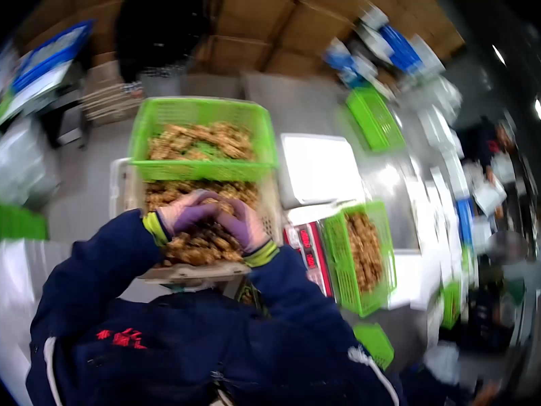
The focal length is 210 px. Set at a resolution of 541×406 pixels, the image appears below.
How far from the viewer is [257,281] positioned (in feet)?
1.219

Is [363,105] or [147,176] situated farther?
[363,105]

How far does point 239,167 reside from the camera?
548 millimetres

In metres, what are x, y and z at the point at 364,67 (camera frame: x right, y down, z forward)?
(1.094, -1.632, 1.884)

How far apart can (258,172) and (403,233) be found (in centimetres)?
91.3

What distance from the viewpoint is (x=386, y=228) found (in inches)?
25.76

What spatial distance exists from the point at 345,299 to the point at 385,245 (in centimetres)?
24.4

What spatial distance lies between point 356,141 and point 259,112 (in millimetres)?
644

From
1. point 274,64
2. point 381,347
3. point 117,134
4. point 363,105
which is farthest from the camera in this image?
point 274,64

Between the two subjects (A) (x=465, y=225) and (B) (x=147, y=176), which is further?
(A) (x=465, y=225)

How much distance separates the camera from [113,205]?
51.7cm

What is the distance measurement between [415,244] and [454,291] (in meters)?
0.649

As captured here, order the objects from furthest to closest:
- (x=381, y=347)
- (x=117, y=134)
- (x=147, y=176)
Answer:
(x=117, y=134)
(x=381, y=347)
(x=147, y=176)

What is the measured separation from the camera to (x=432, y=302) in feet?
3.173

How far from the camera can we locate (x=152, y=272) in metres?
0.383

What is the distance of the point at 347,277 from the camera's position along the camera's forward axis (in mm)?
573

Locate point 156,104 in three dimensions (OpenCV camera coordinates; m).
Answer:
(-0.323, -0.285, 0.478)

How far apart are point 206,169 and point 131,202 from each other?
0.208 m

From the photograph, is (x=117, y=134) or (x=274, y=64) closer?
(x=117, y=134)

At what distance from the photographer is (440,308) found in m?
0.928

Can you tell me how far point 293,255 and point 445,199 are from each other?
1.653 m

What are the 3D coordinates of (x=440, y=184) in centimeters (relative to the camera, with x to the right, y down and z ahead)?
(140.6, -18.4, 128.7)

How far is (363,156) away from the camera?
3.262 ft
